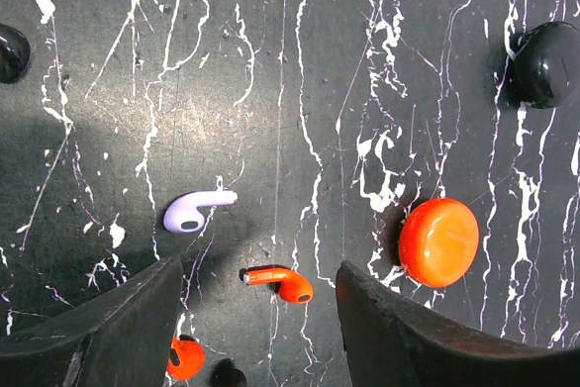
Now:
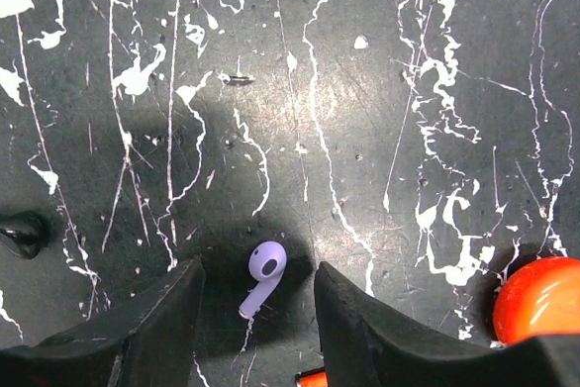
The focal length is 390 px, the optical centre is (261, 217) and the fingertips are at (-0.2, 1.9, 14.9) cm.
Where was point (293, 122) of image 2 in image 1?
[281, 32]
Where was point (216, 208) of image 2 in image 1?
[203, 89]
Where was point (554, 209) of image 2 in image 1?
[444, 165]
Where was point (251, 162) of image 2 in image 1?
[242, 57]
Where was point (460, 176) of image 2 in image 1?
[390, 121]
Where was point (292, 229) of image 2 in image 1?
[263, 127]
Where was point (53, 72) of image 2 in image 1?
out of view
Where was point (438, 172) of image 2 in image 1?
[377, 113]
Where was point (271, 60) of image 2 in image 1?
out of view
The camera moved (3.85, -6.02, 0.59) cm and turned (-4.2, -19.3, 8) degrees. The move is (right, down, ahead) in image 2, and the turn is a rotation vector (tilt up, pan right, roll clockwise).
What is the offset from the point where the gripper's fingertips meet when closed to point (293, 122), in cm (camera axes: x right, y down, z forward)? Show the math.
In image 1: (281, 32)
Lens distortion: small
Without the rotation = (281, 32) rotated by (4.2, 19.3, -8) degrees = (391, -30)
Parallax in y = -30 - 122 = -152 px
Pixels from centre = -30 - 217 = -247 px
Depth = (focal length * move down - pixels from centre * move ahead) / parallax = (390 * (-6.02) - (-247) * 0.59) / (-152) = (-2347.8 - (-145.73)) / (-152) = -2202.07 / (-152) = 14.5 cm
Right of the camera = (x - centre x) * depth / focal length = (293 - 261) * 14.5 / 390 = 1.2 cm
Down from the camera = (y - centre y) * depth / focal length = (122 - 217) * 14.5 / 390 = -3.5 cm
From the fingertips = (right, down, depth) - fingertips = (1.2, -3.5, 14.5) - (-0.2, 1.9, 14.9) = (1.4, -5.4, -0.4) cm
If I closed now, would that point be between the fingertips? no
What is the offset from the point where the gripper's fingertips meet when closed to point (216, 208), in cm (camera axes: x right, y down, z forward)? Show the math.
In image 1: (203, 89)
Lens distortion: small
Without the rotation = (203, 89) rotated by (4.2, 19.3, -8) degrees = (316, 57)
Parallax in y = 57 - 208 = -151 px
Pixels from centre = 57 - 217 = -160 px
Depth = (focal length * move down - pixels from centre * move ahead) / parallax = (390 * (-6.02) - (-160) * 0.59) / (-151) = (-2347.8 - (-94.4)) / (-151) = -2253.4 / (-151) = 14.9 cm
Right of the camera = (x - centre x) * depth / focal length = (216 - 261) * 14.9 / 390 = -1.7 cm
Down from the camera = (y - centre y) * depth / focal length = (208 - 217) * 14.9 / 390 = -0.3 cm
From the fingertips = (right, down, depth) - fingertips = (-1.7, -0.3, 14.9) - (-0.2, 1.9, 14.9) = (-1.5, -2.2, 0.0) cm
If I closed now, would that point be between the fingertips? no
